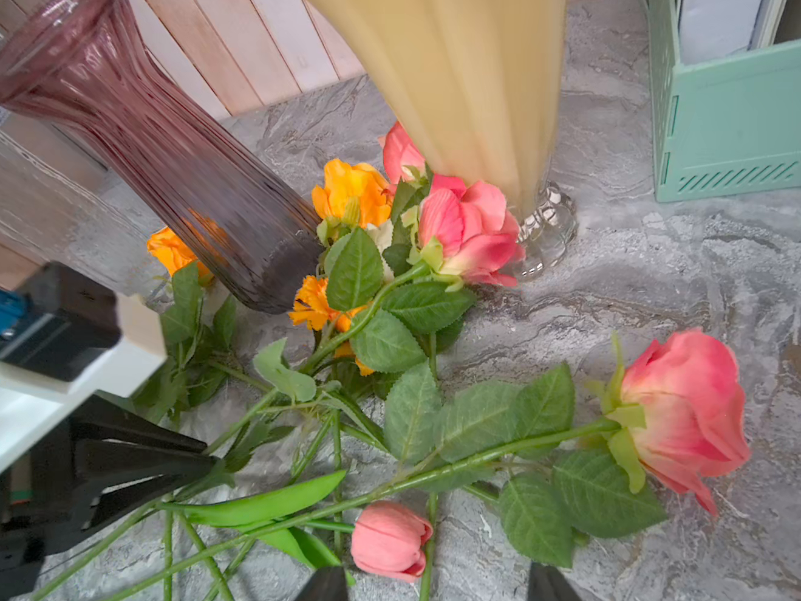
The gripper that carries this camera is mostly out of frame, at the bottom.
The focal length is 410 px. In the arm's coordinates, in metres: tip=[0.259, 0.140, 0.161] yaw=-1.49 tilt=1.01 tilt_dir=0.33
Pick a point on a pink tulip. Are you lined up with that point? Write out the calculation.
Pink tulip: pixel (390, 540)
Spot straight below the gripper: (545, 590)
Gap right in the image: about -0.079 m
Gap up in the image: about 0.023 m
Image right, in the arm's axes = (cos(yaw), sin(yaw)) = (cos(-1.49), sin(-1.49)) = (0.081, -0.997)
Image up, in the arm's axes = (-sin(yaw), cos(yaw)) = (0.997, 0.081)
Move = gap right * image right + gap up * image up = -0.079 * (0.081, -0.997) + 0.023 * (0.997, 0.081) = (0.017, 0.081) m
Target = tip + move = (0.259, 0.140) + (0.017, 0.081) = (0.276, 0.221) m
Distance to move = sqrt(0.017^2 + 0.081^2) = 0.083 m
Lined up (within 0.02 m)? 0.083 >= 0.02, so no
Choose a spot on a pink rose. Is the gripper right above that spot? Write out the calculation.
Pink rose: pixel (682, 405)
Spot straight below the gripper: (545, 590)
Gap right in the image: about 0.075 m
Gap up in the image: about 0.065 m
Image right, in the arm's axes = (cos(yaw), sin(yaw)) = (cos(-1.49), sin(-1.49)) = (0.081, -0.997)
Image up, in the arm's axes = (-sin(yaw), cos(yaw)) = (0.997, 0.081)
Move = gap right * image right + gap up * image up = 0.075 * (0.081, -0.997) + 0.065 * (0.997, 0.081) = (0.071, -0.070) m
Target = tip + move = (0.259, 0.140) + (0.071, -0.070) = (0.330, 0.070) m
Distance to move = sqrt(0.071^2 + (-0.070)^2) = 0.100 m
Lined up (within 0.02 m)? 0.100 >= 0.02, so no
